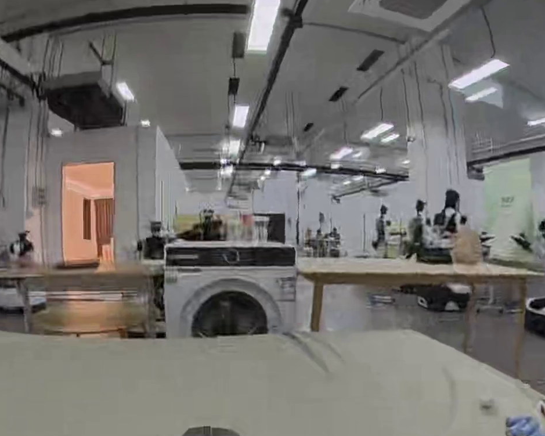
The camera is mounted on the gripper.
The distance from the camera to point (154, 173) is 20.4 ft.
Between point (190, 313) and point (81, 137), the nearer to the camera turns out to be point (190, 313).
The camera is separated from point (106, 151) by 19.5 ft.
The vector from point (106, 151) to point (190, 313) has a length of 18.7 ft.
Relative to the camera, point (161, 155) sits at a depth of 22.0 ft.
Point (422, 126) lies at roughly 21.0 ft from the camera.
